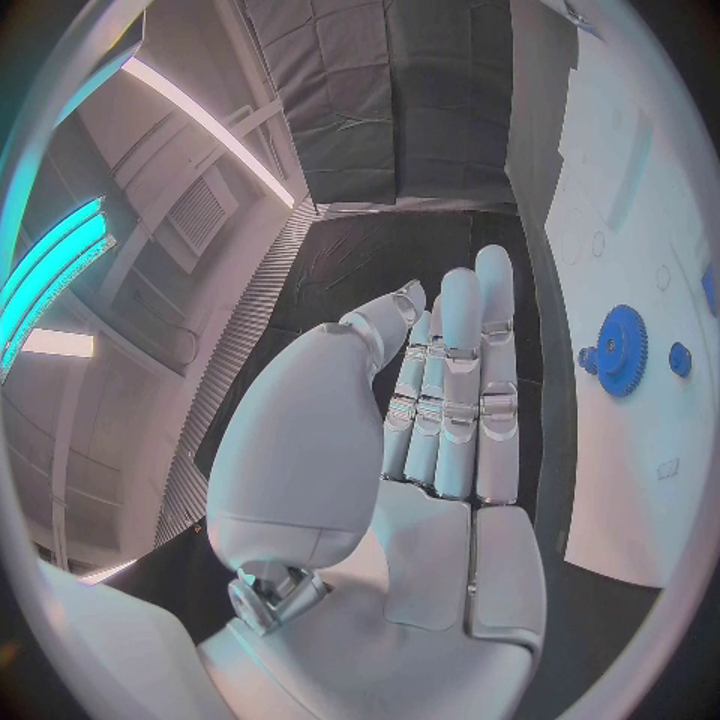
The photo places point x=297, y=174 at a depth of 2.0m.
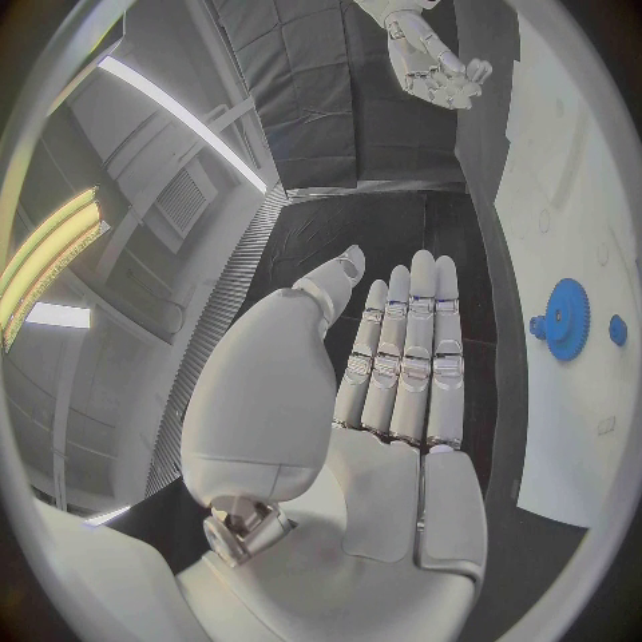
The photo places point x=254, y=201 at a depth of 1.8m.
